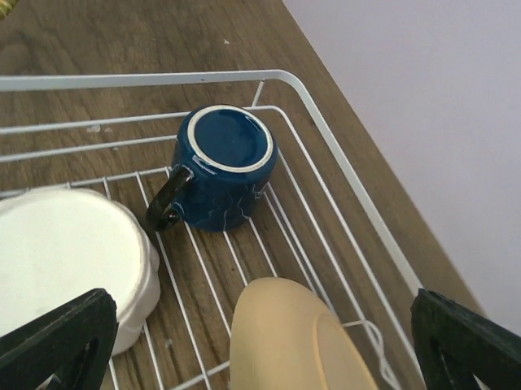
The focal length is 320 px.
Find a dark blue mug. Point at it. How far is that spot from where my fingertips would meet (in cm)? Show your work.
Where the fingertips would meet: pixel (264, 309), depth ≈ 9.5 cm
Dark blue mug: pixel (226, 150), depth ≈ 24.9 cm
Ahead = object depth − fingertip depth = 24.9 − 9.5 = 15.4 cm
Right of the fingertips ≈ -2.7 cm
Down from the fingertips ≈ -6.9 cm
Straight-line distance = √(ahead² + right² + down²) = √(15.4² + (-2.7)² + (-6.9)²) = 17.1 cm
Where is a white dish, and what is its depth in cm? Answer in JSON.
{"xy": [71, 243], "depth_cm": 21.3}
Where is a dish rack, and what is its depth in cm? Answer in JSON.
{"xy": [24, 83], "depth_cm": 20.0}
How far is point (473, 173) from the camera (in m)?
0.375
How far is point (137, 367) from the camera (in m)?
0.243
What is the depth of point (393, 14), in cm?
41.6
